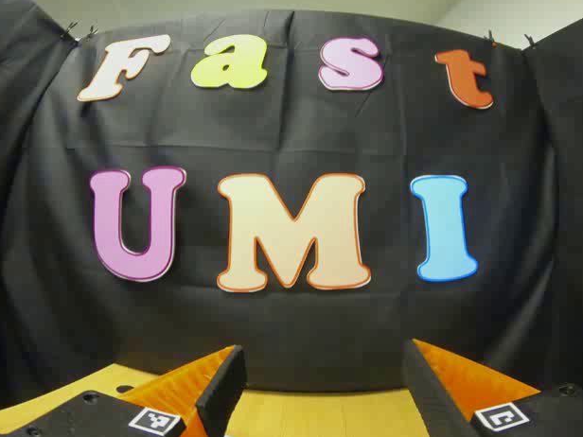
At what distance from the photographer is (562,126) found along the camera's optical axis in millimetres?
585

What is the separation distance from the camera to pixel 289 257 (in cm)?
64.8

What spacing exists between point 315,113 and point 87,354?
1.03 metres

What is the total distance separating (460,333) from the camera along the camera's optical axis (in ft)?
2.01

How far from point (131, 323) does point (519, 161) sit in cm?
114.6

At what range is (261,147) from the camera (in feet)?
2.22

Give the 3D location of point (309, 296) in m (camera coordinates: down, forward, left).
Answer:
(0.196, 0.649, -0.038)

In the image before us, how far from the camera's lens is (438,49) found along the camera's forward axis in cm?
67.3

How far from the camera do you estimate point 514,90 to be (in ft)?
2.13

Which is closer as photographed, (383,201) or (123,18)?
(383,201)

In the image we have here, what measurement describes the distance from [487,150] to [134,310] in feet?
3.37

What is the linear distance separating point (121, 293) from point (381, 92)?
2.913ft

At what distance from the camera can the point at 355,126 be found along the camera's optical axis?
2.214 feet

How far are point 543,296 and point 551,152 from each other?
1.553 feet

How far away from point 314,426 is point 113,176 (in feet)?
2.77

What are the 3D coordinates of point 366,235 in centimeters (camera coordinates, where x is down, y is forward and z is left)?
(4.2, 65.2, -16.5)

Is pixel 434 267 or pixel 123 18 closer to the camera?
pixel 434 267

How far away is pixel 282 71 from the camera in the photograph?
688 mm

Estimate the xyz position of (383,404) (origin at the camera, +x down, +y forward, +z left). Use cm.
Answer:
(54.0, 60.8, -21.8)

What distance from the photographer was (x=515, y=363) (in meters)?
0.51

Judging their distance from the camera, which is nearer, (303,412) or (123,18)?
(303,412)
